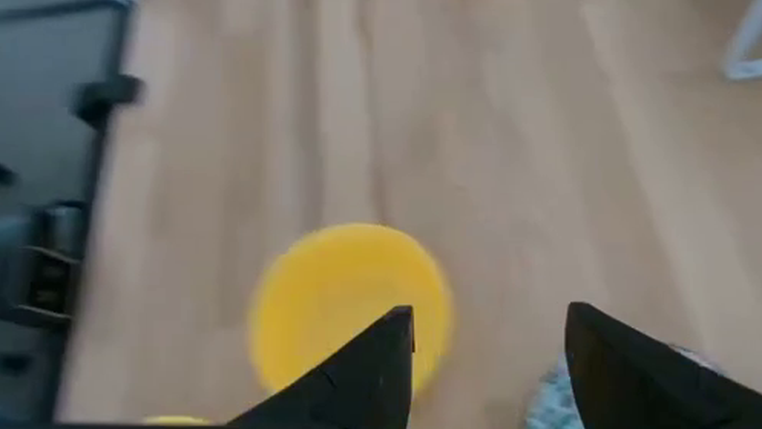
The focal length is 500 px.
Depth to the yellow bowl seen at (354, 271), please.
1. 12.9 inches 2. 6.5 inches 3. 3.2 inches 4. 25.8 inches
Answer: 1
Relative to the hand, does the yellow bowl seen at (354, 271) fall on the left or right?
1. left 2. right
Answer: 1
